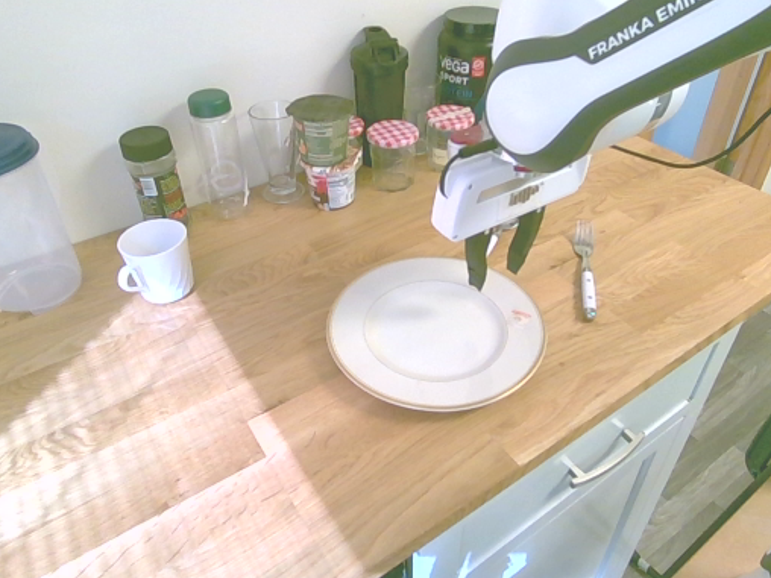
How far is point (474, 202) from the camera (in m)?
0.583
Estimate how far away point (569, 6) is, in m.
0.485
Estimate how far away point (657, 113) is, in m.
0.463
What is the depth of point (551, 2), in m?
0.485
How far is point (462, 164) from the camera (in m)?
0.566
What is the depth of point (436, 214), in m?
0.595
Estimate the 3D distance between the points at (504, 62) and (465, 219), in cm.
18.6
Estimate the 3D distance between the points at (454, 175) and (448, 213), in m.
0.038
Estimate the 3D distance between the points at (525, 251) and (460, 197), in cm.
16.8
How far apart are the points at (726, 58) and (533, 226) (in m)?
0.356
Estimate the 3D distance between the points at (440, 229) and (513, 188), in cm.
8.8
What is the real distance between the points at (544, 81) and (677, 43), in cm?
8.7
